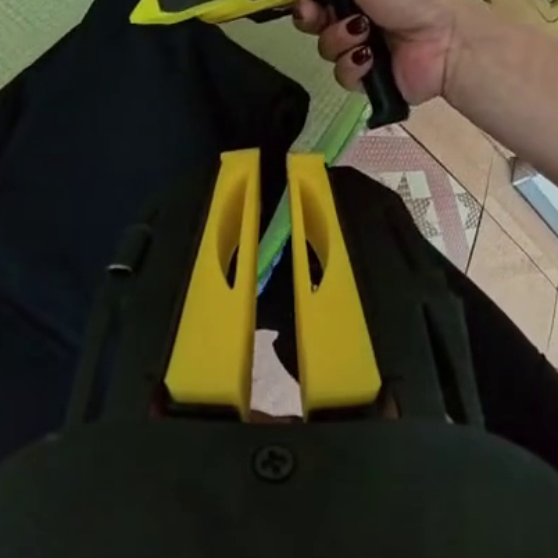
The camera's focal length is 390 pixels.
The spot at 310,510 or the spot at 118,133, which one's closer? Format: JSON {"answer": "spot at 310,510"}
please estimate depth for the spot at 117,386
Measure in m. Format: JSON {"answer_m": 0.069}
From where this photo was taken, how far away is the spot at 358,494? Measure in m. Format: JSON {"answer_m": 0.053}
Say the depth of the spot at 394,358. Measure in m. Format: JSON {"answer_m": 0.073}
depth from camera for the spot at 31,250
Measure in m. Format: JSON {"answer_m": 0.250}
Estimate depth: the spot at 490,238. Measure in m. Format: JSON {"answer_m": 1.463}
